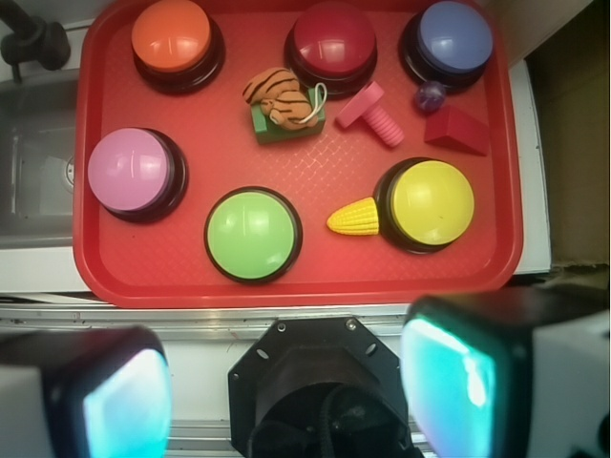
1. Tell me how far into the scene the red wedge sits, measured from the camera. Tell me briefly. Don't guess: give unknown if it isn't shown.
0.281 m or so.
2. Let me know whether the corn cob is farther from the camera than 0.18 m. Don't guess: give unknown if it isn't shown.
Yes
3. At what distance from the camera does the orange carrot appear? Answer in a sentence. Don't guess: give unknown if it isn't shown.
unknown
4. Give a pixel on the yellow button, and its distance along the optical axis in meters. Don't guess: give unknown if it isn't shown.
[431, 202], 0.257 m
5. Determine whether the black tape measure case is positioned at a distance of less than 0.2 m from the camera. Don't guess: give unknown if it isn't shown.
unknown
